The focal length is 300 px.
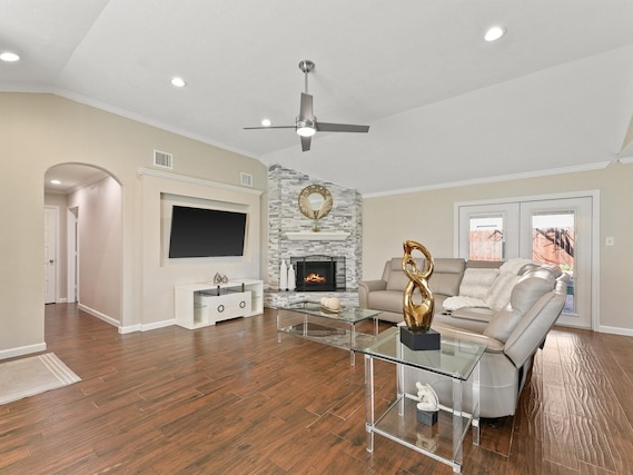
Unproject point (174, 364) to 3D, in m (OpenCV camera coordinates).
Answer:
(-1.42, 1.26, 2.91)

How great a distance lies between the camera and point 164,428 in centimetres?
189

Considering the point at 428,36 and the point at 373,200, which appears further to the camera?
the point at 373,200

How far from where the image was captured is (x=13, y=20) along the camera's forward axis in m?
2.15

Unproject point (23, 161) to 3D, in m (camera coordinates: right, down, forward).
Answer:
(-3.17, -0.82, 3.09)

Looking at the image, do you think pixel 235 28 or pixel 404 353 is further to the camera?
pixel 235 28

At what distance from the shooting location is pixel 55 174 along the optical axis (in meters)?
4.84

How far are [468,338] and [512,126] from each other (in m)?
3.12

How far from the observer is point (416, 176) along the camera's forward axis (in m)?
5.41

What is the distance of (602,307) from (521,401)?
3027 millimetres

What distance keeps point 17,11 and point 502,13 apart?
11.7 feet

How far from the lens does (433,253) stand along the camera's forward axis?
5.56 m

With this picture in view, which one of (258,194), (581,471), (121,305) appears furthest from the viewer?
(258,194)

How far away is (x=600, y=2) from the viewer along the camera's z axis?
2249 mm

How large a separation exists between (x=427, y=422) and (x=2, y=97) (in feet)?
16.0

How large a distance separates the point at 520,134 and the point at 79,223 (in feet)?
24.5

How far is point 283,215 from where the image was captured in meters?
5.84

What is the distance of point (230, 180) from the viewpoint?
17.1ft

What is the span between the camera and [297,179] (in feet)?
19.6

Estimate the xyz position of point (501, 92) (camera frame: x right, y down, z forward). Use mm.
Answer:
(2038, -1603, 3414)

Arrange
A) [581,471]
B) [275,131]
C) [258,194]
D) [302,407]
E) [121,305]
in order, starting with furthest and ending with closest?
1. [258,194]
2. [275,131]
3. [121,305]
4. [302,407]
5. [581,471]

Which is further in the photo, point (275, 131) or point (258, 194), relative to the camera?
point (258, 194)

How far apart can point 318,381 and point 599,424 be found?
6.32 feet
